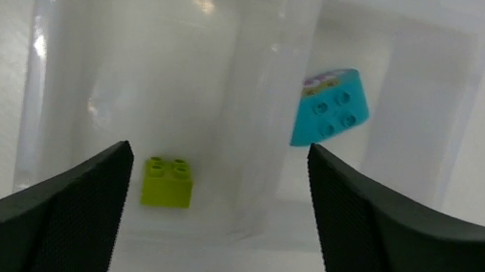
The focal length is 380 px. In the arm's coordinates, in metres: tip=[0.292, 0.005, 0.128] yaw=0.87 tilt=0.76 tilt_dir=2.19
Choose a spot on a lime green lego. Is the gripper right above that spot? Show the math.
Lime green lego: at (168, 179)
Going straight down, the gripper lands at: (186, 105)
Error right in the picture: about -0.015 m
Error up in the picture: about -0.044 m
Picture right, in the arm's axes = (cos(yaw), sin(yaw)) = (cos(0.87), sin(0.87)) = (0.645, 0.764)
Picture up, in the arm's axes = (-sin(yaw), cos(yaw)) = (-0.764, 0.645)
Move = error right * picture right + error up * picture up = -0.015 * (0.645, 0.764) + (-0.044) * (-0.764, 0.645) = (0.024, -0.040) m
Goal = tip + move = (0.292, 0.005) + (0.024, -0.040) = (0.316, -0.035) m
Length of the move = sqrt(0.024^2 + (-0.040)^2) = 0.047 m
Lined up (within 0.02 m)? 0.047 >= 0.02, so no
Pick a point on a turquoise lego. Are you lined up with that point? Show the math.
Turquoise lego: at (334, 107)
Going straight down, the gripper lands at: (186, 105)
Error right in the picture: about 0.091 m
Error up in the picture: about 0.002 m
Picture right, in the arm's axes = (cos(yaw), sin(yaw)) = (cos(0.87), sin(0.87)) = (0.645, 0.764)
Picture up, in the arm's axes = (-sin(yaw), cos(yaw)) = (-0.764, 0.645)
Move = error right * picture right + error up * picture up = 0.091 * (0.645, 0.764) + 0.002 * (-0.764, 0.645) = (0.057, 0.071) m
Goal = tip + move = (0.292, 0.005) + (0.057, 0.071) = (0.349, 0.076) m
Length of the move = sqrt(0.057^2 + 0.071^2) = 0.091 m
Lined up (within 0.02 m)? 0.091 >= 0.02, so no
